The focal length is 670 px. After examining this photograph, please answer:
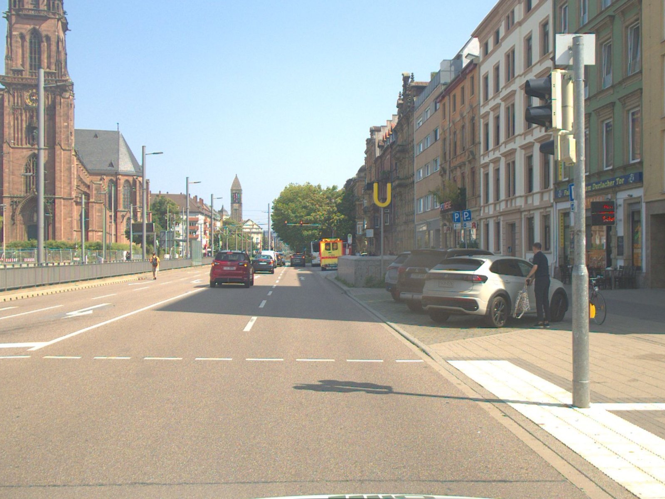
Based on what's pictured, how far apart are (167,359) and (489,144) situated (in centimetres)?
4121

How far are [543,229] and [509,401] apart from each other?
3256cm

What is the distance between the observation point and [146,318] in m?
15.0

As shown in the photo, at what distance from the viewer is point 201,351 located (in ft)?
33.4

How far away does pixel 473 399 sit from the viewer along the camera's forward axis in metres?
6.97

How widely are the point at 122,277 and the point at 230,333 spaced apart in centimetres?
3052

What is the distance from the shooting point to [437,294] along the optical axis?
14404 mm

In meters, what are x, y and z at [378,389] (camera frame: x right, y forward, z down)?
(0.52, 7.53, 1.49)

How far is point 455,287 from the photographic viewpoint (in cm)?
1403

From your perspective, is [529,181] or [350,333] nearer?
[350,333]

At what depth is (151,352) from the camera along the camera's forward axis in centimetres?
995

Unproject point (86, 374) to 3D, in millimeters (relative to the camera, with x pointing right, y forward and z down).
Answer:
(-2945, 8097, 1421)

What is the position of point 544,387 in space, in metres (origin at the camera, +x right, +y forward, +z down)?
(2.41, 7.59, 1.50)

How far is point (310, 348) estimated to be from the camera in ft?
34.4

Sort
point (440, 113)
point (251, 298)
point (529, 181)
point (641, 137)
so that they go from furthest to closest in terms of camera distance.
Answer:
point (440, 113)
point (529, 181)
point (641, 137)
point (251, 298)

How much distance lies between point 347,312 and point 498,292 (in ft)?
14.8

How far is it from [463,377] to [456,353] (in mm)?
2077

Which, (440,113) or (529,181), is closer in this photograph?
(529,181)

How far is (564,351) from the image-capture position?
1058cm

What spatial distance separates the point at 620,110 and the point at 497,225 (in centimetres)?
1826

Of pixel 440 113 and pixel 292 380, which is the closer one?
pixel 292 380

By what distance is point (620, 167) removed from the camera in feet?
92.4

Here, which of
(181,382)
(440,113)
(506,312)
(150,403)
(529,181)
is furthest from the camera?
(440,113)
